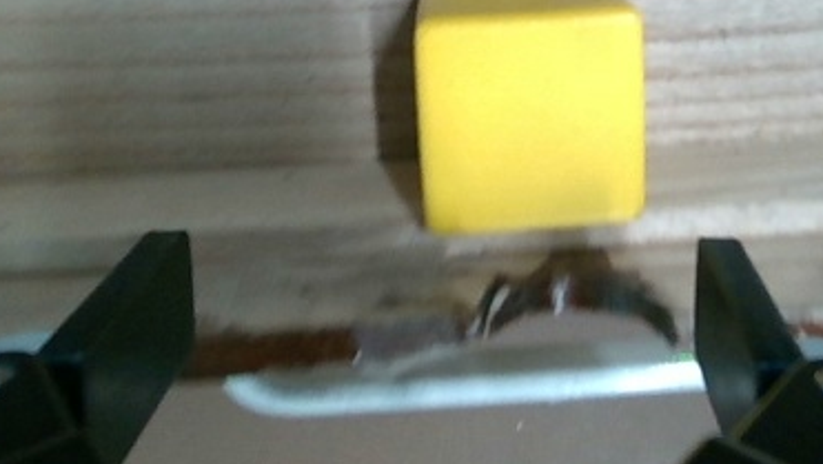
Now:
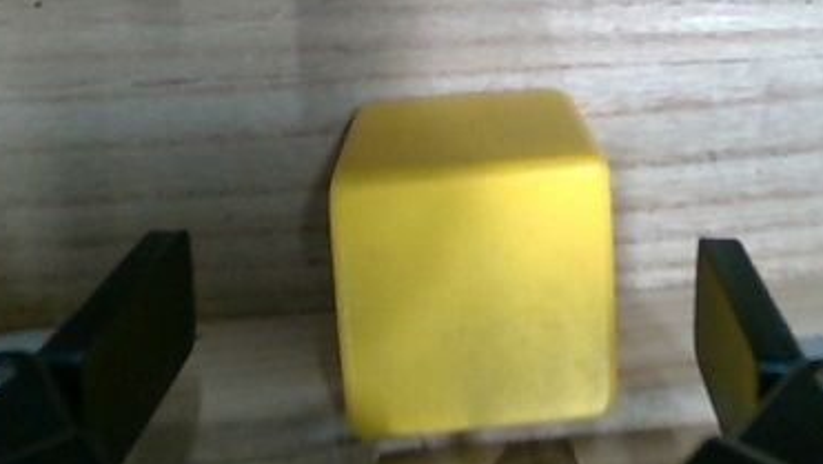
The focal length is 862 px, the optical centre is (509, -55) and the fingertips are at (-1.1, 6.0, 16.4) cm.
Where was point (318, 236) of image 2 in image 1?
[387, 95]
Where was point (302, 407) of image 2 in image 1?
[385, 218]
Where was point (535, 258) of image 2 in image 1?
[581, 92]
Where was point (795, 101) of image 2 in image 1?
out of view
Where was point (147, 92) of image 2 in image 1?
out of view
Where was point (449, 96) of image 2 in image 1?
out of view
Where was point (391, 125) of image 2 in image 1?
out of view
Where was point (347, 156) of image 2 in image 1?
[423, 12]
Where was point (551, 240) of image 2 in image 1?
[594, 78]
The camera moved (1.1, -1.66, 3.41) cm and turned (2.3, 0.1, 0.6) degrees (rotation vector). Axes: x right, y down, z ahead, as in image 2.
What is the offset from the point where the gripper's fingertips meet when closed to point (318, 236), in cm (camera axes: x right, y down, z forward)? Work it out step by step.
Same point in image 1: (387, 95)
Lens distortion: small
With the camera's turn undone = (387, 95) rotated by (-2.3, -0.1, -0.6) degrees = (386, 132)
Shift in y = 132 - 236 = -104 px
Pixels from centre = 132 - (-55) = 187 px
Depth = (focal length * move down - pixels from centre * move ahead) / shift = (862 * (-1.66) - 187 * 3.41) / (-104) = (-1430.92 - 637.67) / (-104) = -2068.59 / (-104) = 19.9 cm
Right of the camera = (x - centre x) * depth / focal length = (318 - 509) * 19.9 / 862 = -4.4 cm
Down from the camera = (y - centre y) * depth / focal length = (236 - (-55)) * 19.9 / 862 = 6.7 cm
From the fingertips = (right, down, depth) - fingertips = (-4.4, 6.7, 19.9) - (-1.1, 6.0, 16.4) = (-3.3, 0.7, 3.5) cm
Would closing now pinch that exact spot? no
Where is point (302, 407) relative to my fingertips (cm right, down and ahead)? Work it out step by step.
Same point in image 1: (385, 218)
Lens distortion: small
With the camera's turn undone = (385, 218) rotated by (-2.3, -0.1, -0.6) degrees = (385, 258)
Shift in y = 258 - 407 = -149 px
Pixels from centre = 258 - (-55) = 313 px
Depth = (focal length * move down - pixels from centre * move ahead) / shift = (862 * (-1.66) - 313 * 3.41) / (-149) = (-1430.92 - 1067.33) / (-149) = -2498.25 / (-149) = 16.8 cm
Right of the camera = (x - centre x) * depth / focal length = (302 - 509) * 16.8 / 862 = -4.0 cm
Down from the camera = (y - centre y) * depth / focal length = (407 - (-55)) * 16.8 / 862 = 9.0 cm
From the fingertips = (right, down, depth) - fingertips = (-4.0, 9.0, 16.8) - (-1.1, 6.0, 16.4) = (-2.9, 3.0, 0.4) cm
Would closing now pinch that exact spot? no
